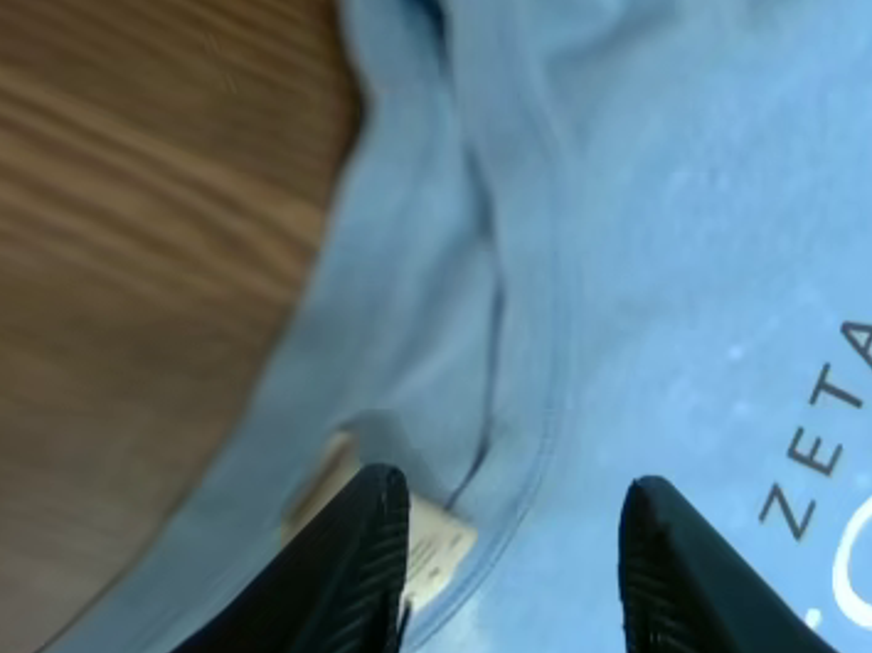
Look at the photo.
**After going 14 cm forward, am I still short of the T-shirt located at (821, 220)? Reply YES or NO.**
NO

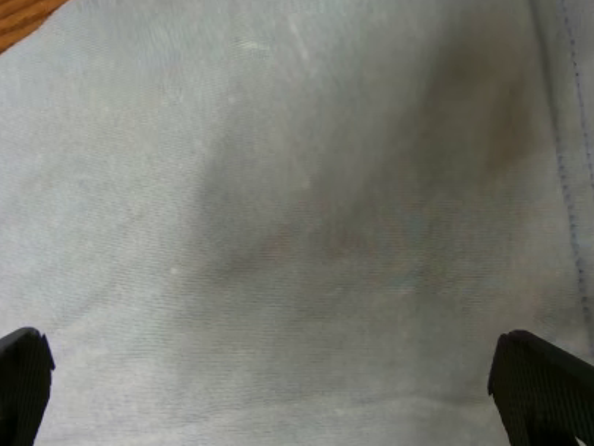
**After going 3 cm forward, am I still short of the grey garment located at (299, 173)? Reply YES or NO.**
YES

